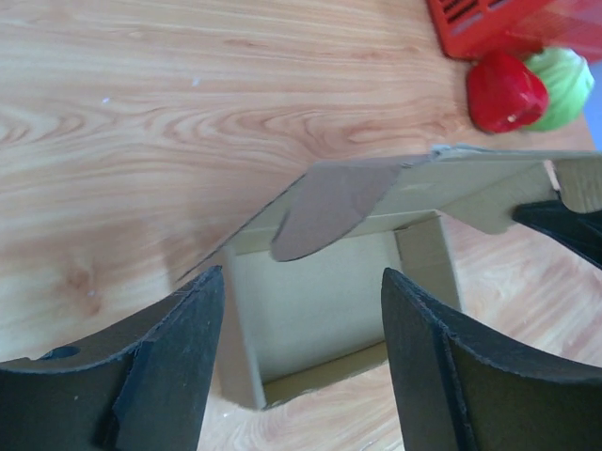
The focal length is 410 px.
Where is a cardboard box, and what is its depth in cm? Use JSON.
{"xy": [372, 190], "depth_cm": 16.5}
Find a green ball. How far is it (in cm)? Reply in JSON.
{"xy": [560, 66], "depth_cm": 46.9}
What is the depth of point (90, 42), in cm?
25.6
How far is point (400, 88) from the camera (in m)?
0.419
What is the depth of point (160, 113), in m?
0.271
